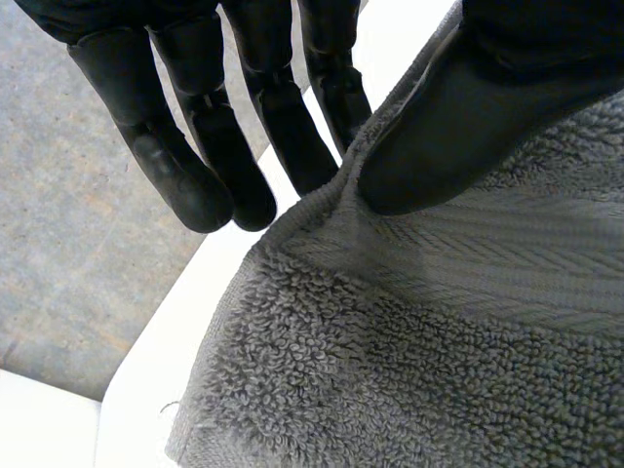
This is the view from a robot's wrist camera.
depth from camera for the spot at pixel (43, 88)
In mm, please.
485 mm.

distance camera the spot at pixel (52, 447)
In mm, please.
436 mm.

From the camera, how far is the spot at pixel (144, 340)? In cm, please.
55.5 cm.

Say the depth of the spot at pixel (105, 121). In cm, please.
52.1 cm.

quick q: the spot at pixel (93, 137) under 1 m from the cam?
Yes.

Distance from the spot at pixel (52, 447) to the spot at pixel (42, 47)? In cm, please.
48.4 cm.

